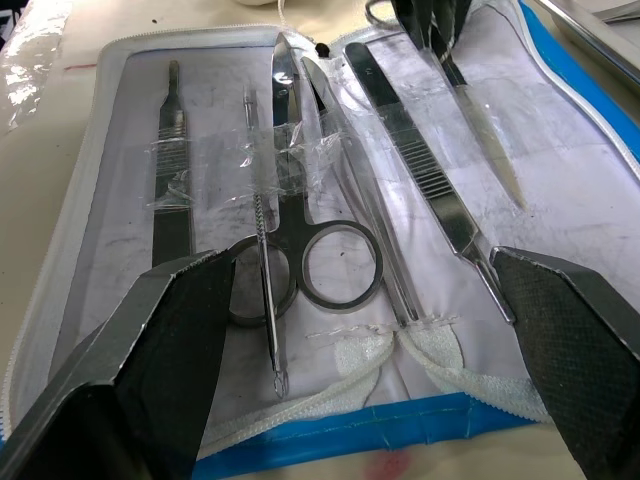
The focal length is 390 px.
Of the two, the spot at pixel [330, 124] and the spot at pixel [578, 36], the farther is the spot at pixel [578, 36].
The distance from the camera to the spot at pixel [356, 68] is 6.1 inches.
From the look of it, the spot at pixel [552, 140] is 5.0 inches from the camera.
The photo places the spot at pixel [425, 153] at a depth of 4.9 inches.
From the look of it, the spot at pixel [326, 100] is 5.6 inches from the camera.
The depth of the spot at pixel [137, 133] is 5.5 inches.
Measured point to point, the spot at pixel [137, 133] and the spot at pixel [425, 153] are 4.0 inches apart.
